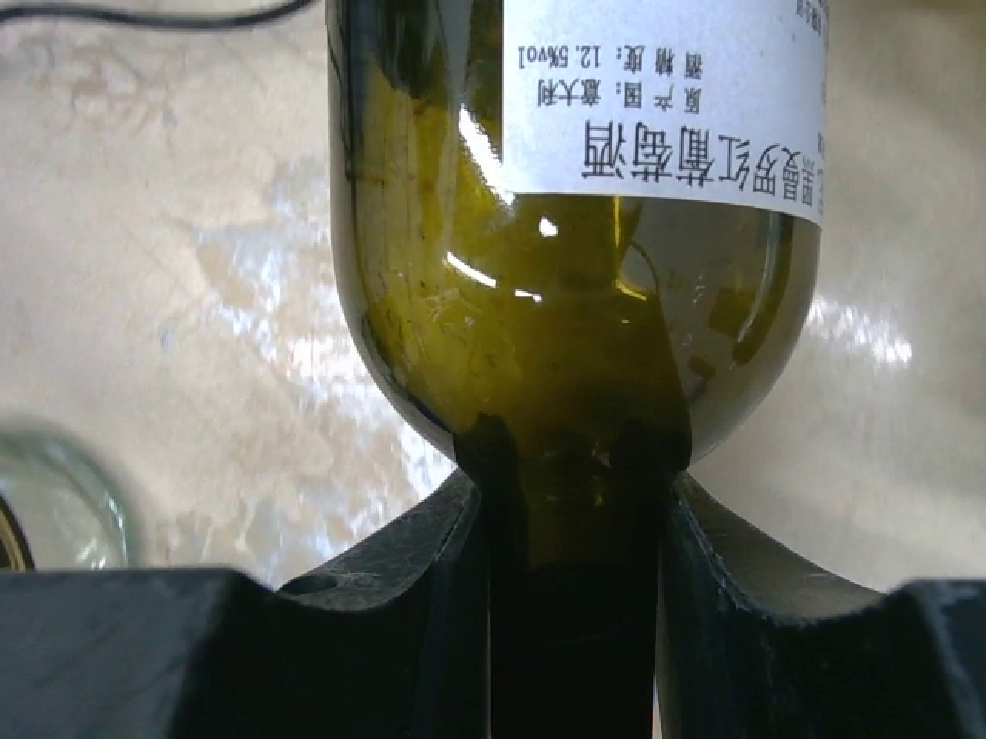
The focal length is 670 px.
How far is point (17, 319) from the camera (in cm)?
19.3
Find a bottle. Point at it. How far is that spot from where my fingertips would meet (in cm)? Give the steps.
Where the fingertips would meet: at (572, 497), depth ≈ 14.8 cm
Bottle: at (580, 139), depth ≈ 8.5 cm
Forward = object depth − fingertip depth = 8.5 − 14.8 = -6.3 cm
Right of the fingertips ≈ 0.2 cm
Down from the fingertips ≈ -5.7 cm
Total distance = √(forward² + right² + down²) = √((-6.3)² + 0.2² + (-5.7)²) = 8.5 cm
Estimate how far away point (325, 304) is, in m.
0.173
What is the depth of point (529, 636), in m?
0.108
